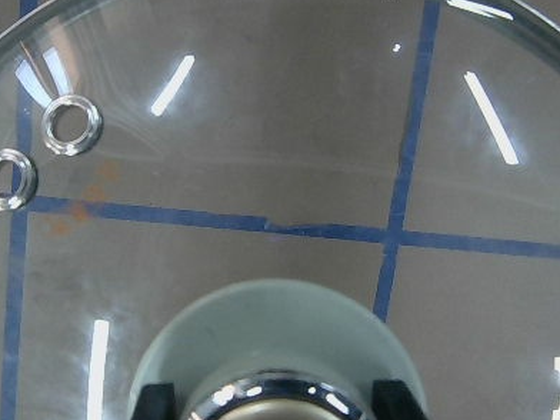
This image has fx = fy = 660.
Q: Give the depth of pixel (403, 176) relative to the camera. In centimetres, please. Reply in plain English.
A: Pixel (403, 176) has a depth from the camera of 41.6 cm.
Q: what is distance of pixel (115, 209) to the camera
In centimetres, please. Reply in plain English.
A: From the viewpoint of this photo, pixel (115, 209) is 37.4 cm away.
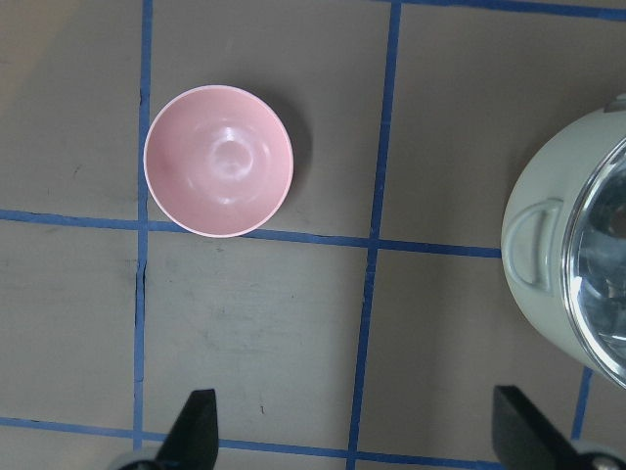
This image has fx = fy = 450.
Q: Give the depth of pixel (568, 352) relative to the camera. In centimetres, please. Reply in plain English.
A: Pixel (568, 352) has a depth from the camera of 36.8 cm.
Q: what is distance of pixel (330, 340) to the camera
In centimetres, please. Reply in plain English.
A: From the viewpoint of this photo, pixel (330, 340) is 47.8 cm away.
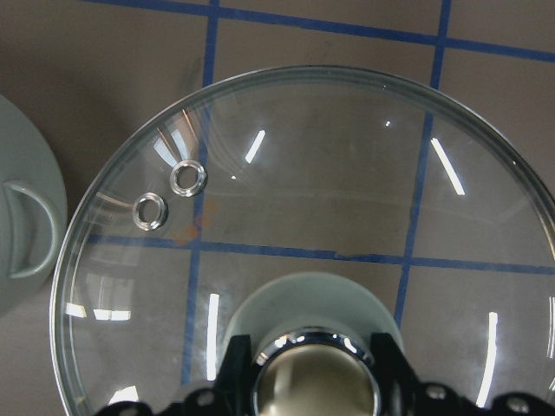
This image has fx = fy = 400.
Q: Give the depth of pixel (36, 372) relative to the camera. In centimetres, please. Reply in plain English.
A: Pixel (36, 372) has a depth from the camera of 43.4 cm.
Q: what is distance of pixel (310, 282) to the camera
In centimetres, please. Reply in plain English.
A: From the viewpoint of this photo, pixel (310, 282) is 15.1 cm away.
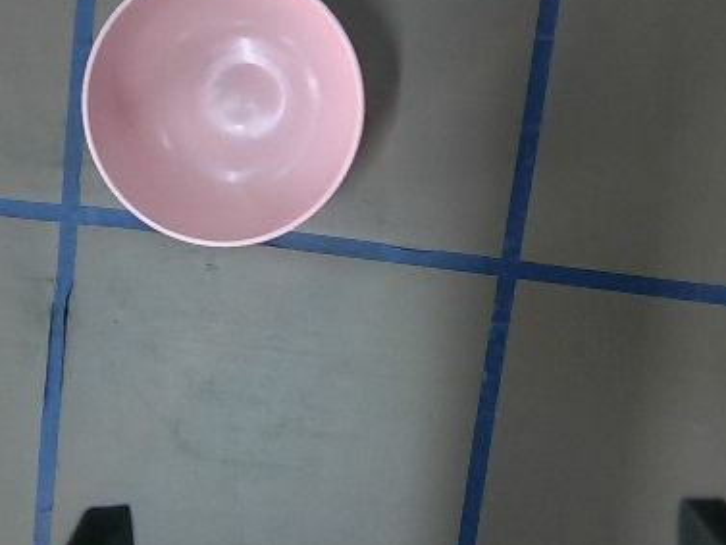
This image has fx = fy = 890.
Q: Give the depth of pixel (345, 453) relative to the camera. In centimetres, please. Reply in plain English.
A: Pixel (345, 453) has a depth from the camera of 49.7 cm.
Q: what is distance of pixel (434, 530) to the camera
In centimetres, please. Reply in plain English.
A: From the viewpoint of this photo, pixel (434, 530) is 50.2 cm away.
